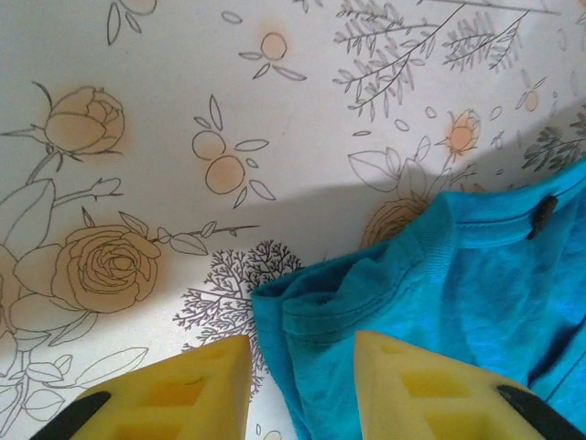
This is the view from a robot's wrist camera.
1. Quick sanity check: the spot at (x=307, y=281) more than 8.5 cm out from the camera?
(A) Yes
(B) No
A
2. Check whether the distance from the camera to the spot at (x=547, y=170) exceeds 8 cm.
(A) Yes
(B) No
A
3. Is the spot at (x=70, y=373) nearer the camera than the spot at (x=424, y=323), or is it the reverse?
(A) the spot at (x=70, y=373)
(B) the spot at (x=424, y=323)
A
